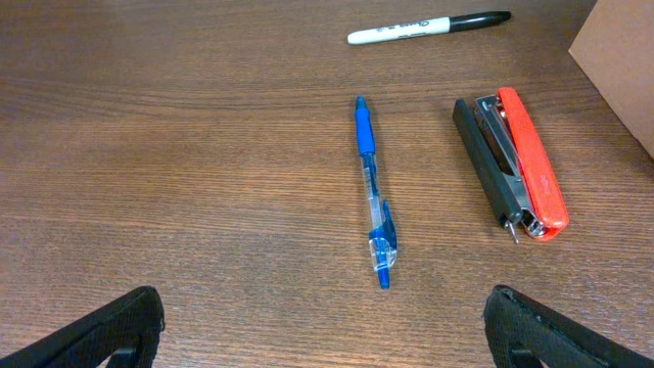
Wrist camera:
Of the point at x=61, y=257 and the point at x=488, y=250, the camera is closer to the point at x=488, y=250.
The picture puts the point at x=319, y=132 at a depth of twenty-five centimetres.
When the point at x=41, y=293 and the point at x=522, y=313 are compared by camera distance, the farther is the point at x=41, y=293.
